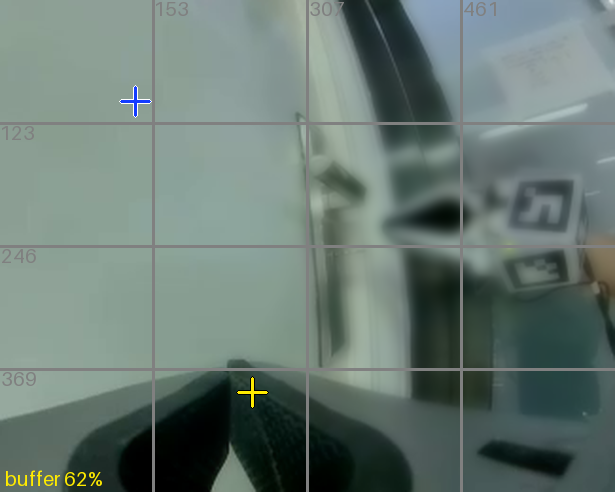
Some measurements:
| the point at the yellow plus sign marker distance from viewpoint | 3.5 in. |
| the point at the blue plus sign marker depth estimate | 6.4 in. |
